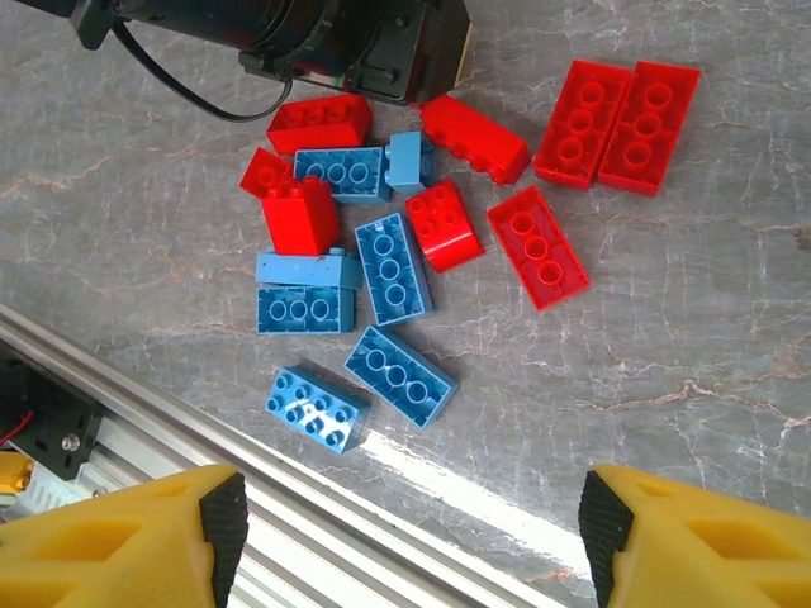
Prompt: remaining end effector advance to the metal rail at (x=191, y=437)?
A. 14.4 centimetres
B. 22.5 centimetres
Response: B.

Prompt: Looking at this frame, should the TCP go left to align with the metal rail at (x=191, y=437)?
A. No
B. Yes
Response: B.

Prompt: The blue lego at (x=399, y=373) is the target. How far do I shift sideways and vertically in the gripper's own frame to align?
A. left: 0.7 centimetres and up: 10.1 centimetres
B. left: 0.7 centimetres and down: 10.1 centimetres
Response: B.

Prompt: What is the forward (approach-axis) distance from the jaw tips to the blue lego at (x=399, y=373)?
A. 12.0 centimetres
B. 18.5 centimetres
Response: B.

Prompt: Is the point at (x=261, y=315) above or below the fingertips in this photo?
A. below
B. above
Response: B.

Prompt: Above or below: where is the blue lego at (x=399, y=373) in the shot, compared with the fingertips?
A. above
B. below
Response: A.

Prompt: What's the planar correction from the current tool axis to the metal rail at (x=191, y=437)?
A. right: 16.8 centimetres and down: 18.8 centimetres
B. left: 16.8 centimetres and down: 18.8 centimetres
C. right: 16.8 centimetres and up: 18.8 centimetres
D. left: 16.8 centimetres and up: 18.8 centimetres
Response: B.

